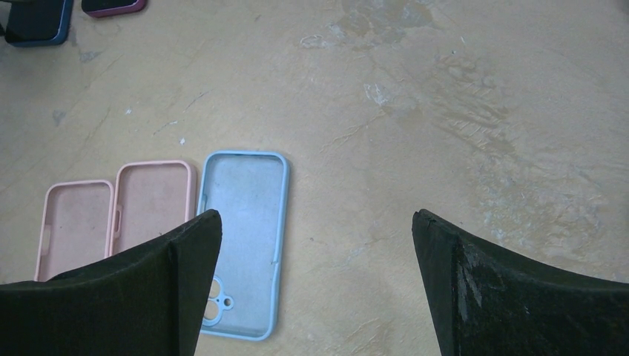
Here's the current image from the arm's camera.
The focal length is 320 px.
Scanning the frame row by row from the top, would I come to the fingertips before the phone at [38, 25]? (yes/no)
No

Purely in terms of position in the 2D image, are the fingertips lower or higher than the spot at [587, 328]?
Higher

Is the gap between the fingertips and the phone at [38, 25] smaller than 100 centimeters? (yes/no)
Yes

